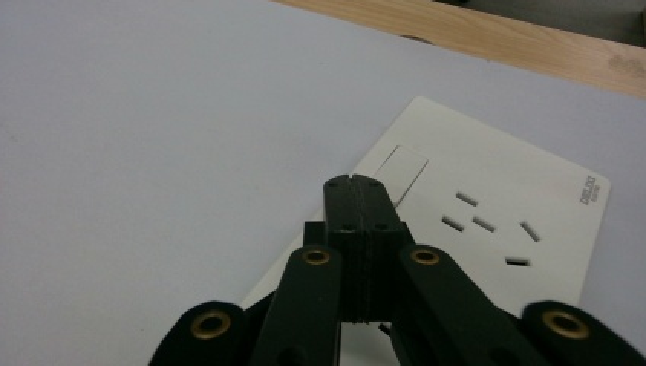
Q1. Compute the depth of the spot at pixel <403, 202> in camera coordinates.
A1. About 122 mm.

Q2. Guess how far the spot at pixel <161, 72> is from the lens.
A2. About 204 mm.

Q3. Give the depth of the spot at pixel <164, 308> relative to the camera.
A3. About 124 mm.

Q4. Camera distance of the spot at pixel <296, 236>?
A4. About 141 mm.

